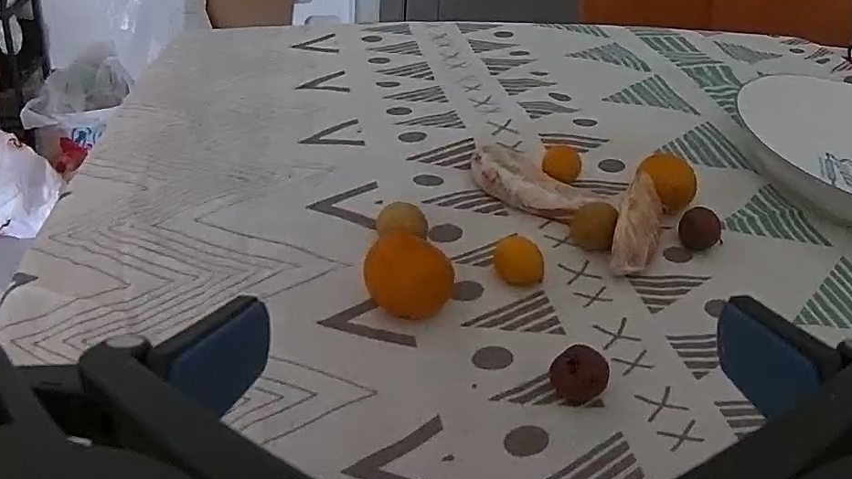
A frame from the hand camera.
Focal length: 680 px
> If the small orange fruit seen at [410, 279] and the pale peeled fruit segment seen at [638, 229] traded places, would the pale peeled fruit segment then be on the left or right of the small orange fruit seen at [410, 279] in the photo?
left
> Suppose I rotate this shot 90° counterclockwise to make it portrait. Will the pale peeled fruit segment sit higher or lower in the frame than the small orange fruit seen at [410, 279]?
higher
